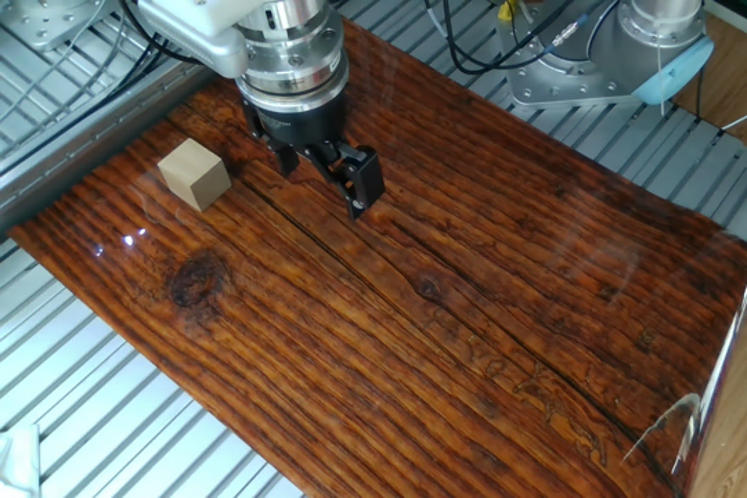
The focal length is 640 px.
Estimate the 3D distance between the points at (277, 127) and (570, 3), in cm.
56.2
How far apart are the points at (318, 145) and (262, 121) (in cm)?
5.2
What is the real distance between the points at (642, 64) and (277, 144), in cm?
52.6
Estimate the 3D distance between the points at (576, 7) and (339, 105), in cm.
52.4
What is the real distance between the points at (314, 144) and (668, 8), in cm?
49.3
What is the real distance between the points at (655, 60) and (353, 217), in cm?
48.8
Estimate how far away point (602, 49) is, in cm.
90.7
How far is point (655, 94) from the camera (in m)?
0.88
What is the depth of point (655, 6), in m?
0.79
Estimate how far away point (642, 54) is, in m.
0.85
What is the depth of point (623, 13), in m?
0.85
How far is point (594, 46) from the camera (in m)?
0.92
